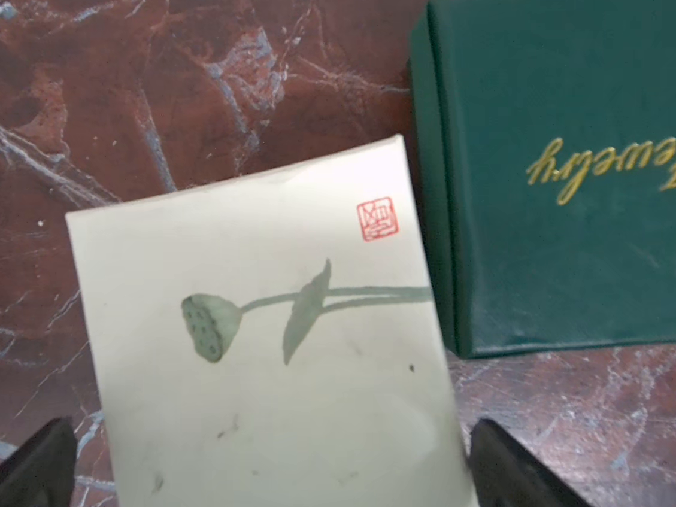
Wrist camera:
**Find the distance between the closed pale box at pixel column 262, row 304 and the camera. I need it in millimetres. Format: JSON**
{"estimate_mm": 96}

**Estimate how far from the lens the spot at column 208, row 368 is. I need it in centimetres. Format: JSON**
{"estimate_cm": 9.5}

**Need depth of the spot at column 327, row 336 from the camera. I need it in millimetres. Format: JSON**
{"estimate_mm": 98}

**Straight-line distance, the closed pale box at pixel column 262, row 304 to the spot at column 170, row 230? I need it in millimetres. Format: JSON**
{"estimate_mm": 28}

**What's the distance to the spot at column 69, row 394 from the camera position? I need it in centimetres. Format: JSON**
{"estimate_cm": 13.1}

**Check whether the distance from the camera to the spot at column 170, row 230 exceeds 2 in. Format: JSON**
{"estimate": true}

